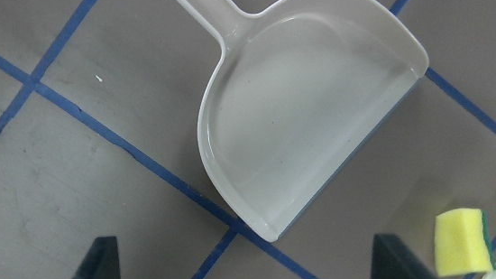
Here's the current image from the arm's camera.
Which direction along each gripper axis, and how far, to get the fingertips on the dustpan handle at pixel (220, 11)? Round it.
left by 1 cm, up by 10 cm, forward by 23 cm
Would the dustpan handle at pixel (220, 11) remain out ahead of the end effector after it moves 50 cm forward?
nope
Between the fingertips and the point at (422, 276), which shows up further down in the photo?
the point at (422, 276)
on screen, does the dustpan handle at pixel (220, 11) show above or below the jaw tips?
above
